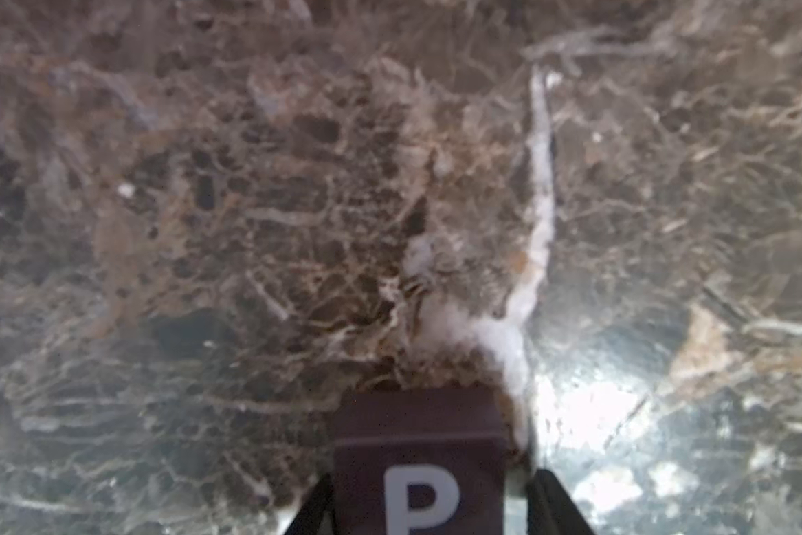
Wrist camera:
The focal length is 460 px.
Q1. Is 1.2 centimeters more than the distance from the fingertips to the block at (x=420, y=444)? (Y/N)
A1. N

